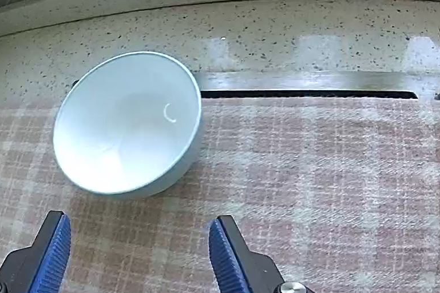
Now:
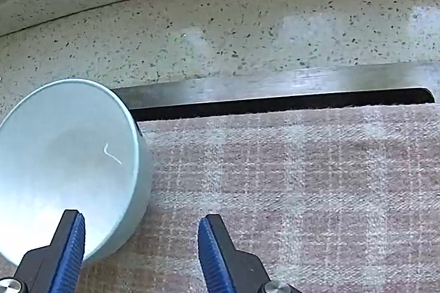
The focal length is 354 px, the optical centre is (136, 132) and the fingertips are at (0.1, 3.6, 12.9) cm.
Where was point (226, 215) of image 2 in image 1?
[255, 170]
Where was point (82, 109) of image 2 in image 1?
[155, 76]
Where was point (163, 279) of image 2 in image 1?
[202, 218]
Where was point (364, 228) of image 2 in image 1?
[361, 184]
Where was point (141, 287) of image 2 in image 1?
[181, 226]
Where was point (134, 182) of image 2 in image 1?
[192, 136]
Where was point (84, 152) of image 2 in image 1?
[150, 111]
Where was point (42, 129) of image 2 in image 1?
[115, 90]
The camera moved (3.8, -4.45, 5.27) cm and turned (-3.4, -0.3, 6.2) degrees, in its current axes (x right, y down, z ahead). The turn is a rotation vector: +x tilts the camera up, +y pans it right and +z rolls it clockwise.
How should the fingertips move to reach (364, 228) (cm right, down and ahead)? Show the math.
Match in image 1: (361, 184)
Lens distortion: too large to triangulate
Depth: about 15.3 cm
Right of the camera: about 12.0 cm
Down from the camera: about 5.1 cm
Offset = (right, down, depth) - fingertips = (12.0, 5.1, 15.3) - (0.1, 3.6, 12.9) = (11.9, 1.5, 2.4) cm
If I closed now, would that point be between the fingertips? no
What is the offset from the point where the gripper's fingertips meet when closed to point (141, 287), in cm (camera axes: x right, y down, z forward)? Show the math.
Match in image 1: (181, 226)
Lens distortion: too large to triangulate
Depth: about 19.9 cm
Right of the camera: about 0.3 cm
Down from the camera: about 9.4 cm
Offset = (right, down, depth) - fingertips = (0.3, 9.4, 19.9) - (0.1, 3.6, 12.9) = (0.2, 5.8, 7.0) cm
If I closed now, would that point be between the fingertips? no
